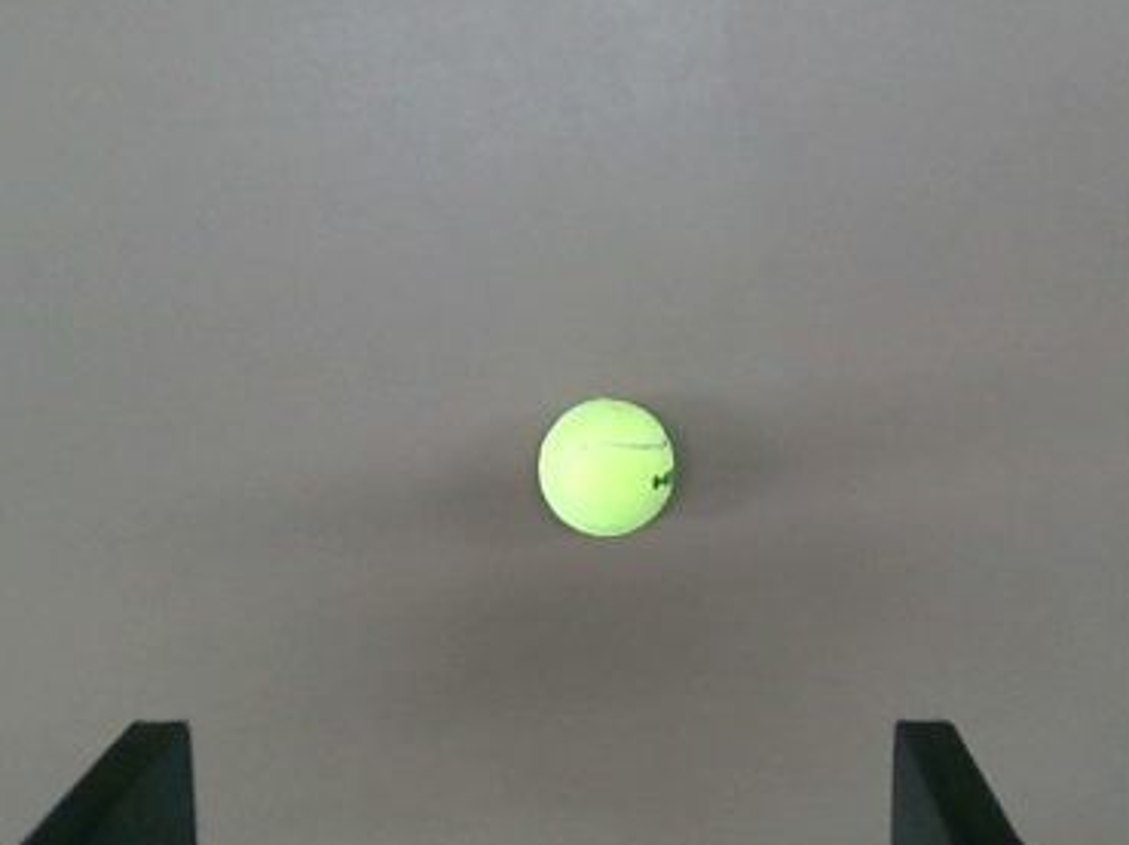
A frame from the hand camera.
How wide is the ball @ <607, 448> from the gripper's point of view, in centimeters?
Approximately 6.2 centimeters
